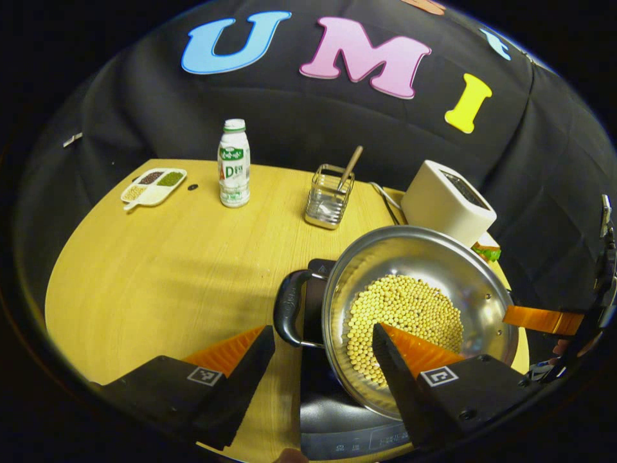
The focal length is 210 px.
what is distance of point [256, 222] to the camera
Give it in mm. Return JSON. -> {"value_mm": 406}
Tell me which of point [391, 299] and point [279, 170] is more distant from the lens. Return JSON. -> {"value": "point [279, 170]"}
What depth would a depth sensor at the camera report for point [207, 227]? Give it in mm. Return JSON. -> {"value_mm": 377}
